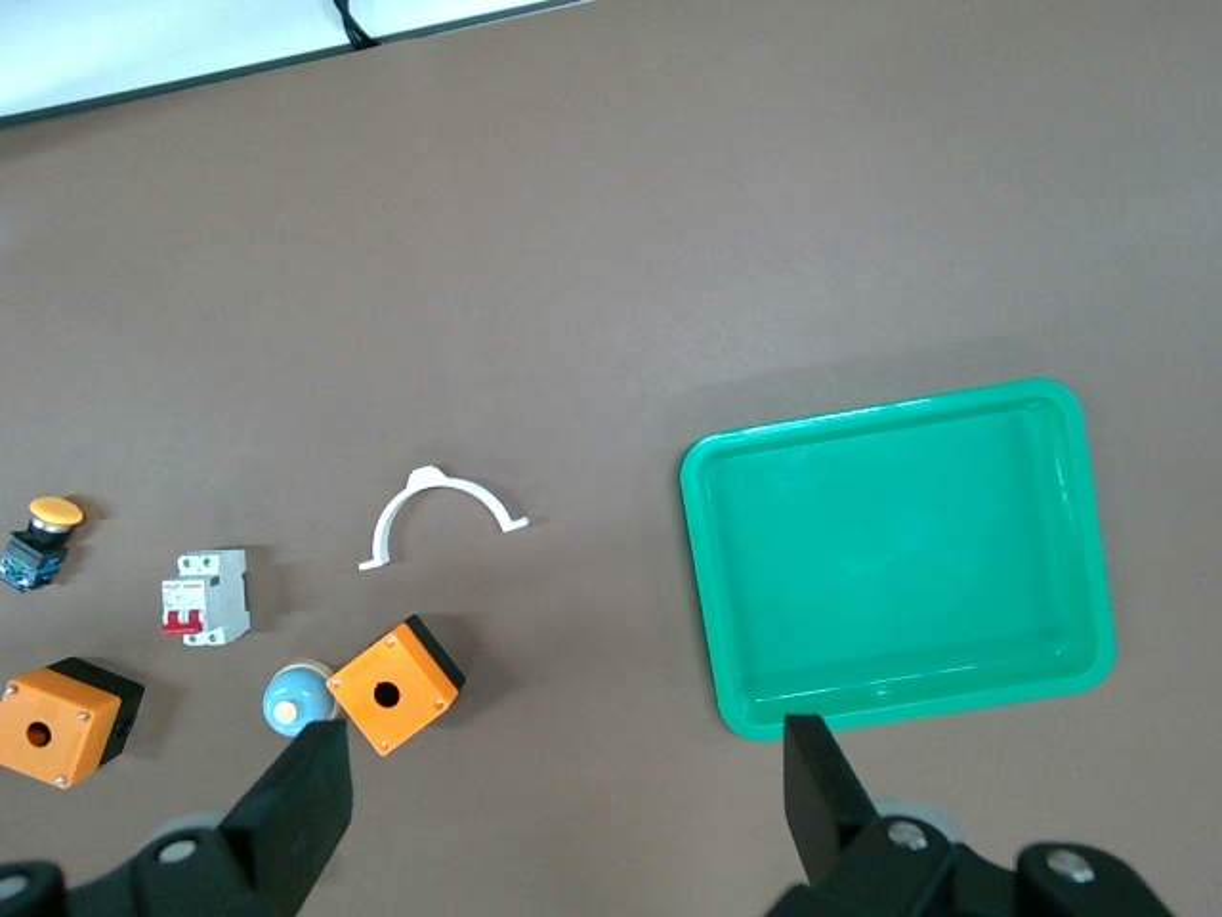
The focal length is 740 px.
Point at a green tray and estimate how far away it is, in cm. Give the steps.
Location: (898, 558)
Edges: (699, 594), (1098, 528)
Apparent size = sqrt((1098 - 699)^2 + (594 - 528)^2) = 404 px
Actual size ≈ 33.0 cm
Depth = focal length * actual size / apparent size = 740 * 33.0 / 404 = 60.4 cm
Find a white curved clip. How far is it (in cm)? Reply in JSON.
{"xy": [426, 478], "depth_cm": 63.3}
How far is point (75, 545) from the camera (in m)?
0.66
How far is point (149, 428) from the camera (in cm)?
65.4
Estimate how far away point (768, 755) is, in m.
0.65
